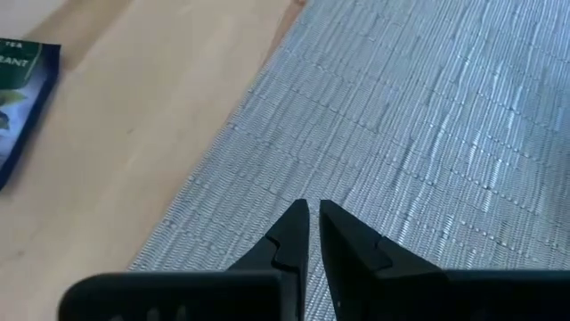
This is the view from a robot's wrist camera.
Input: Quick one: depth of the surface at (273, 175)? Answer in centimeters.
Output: 14 cm
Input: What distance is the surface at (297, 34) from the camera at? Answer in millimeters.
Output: 169 mm
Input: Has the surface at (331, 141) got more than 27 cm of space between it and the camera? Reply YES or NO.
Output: NO
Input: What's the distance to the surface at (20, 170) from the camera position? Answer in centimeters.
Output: 13 cm
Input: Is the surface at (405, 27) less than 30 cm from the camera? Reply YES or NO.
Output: YES
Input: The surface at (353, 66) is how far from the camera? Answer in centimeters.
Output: 17 cm
